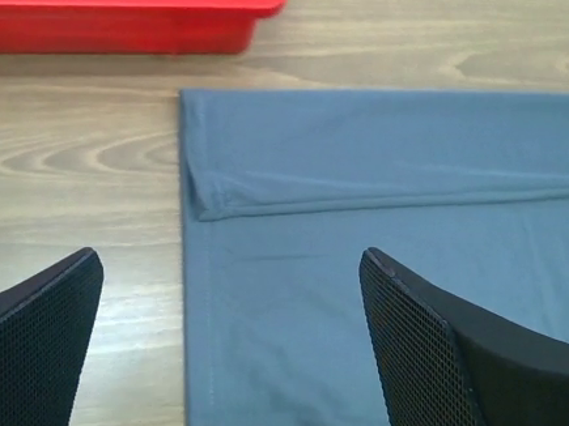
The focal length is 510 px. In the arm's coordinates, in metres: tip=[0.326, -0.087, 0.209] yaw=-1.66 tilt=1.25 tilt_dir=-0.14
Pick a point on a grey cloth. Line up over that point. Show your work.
Grey cloth: pixel (521, 200)
Where the gripper would land: (193, 334)
Error right in the picture ≈ 0.248 m
Error up in the picture ≈ 0.103 m
Picture right, in the arm's axes = (cos(yaw), sin(yaw)) = (cos(-1.66), sin(-1.66)) = (-0.089, -0.996)
Picture up, in the arm's axes = (-sin(yaw), cos(yaw)) = (0.996, -0.089)
Move = error right × picture right + error up × picture up = 0.248 × (-0.089, -0.996) + 0.103 × (0.996, -0.089) = (0.081, -0.256) m
Goal = tip + move = (0.326, -0.087) + (0.081, -0.256) = (0.407, -0.343) m
Distance to move = √(0.081² + (-0.256)²) = 0.269 m
Lined up before moving (within 0.02 m)? 0.269 ≥ 0.02, so no
